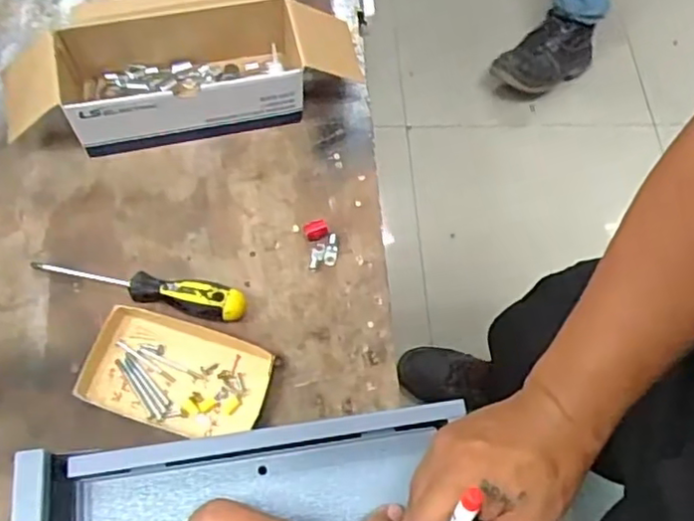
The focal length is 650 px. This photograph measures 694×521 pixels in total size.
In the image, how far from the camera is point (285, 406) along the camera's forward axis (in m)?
0.56

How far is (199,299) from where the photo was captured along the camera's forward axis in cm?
56.6

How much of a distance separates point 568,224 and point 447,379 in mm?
471

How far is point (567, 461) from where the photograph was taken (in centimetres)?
37.5

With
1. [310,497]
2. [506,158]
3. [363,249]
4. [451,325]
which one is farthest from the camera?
[506,158]

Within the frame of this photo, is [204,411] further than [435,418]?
Yes

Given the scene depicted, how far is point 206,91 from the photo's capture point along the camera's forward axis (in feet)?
1.97

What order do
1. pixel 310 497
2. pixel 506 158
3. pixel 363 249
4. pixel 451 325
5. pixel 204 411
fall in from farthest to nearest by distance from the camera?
pixel 506 158, pixel 451 325, pixel 363 249, pixel 204 411, pixel 310 497

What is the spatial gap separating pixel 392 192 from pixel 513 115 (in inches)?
14.03

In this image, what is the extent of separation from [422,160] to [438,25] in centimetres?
49.2

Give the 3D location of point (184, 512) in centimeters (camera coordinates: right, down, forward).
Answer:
(-11.1, 17.2, 44.3)

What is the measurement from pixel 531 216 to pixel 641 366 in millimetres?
1072

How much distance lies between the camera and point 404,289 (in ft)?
4.35

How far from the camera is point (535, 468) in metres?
0.37

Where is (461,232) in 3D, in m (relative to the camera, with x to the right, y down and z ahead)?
(0.246, -0.061, 1.389)

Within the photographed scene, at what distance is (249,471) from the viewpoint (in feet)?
1.50

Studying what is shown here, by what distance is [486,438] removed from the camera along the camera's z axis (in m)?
0.38

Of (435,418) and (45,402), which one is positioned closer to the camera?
(435,418)

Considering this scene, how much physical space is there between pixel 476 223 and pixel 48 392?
1.01m

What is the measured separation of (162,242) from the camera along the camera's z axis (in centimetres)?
62.0

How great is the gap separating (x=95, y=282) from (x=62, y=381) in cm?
9.1

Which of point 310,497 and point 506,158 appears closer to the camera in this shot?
point 310,497

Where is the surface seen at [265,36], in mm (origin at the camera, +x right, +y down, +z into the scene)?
(-86, -237, 685)
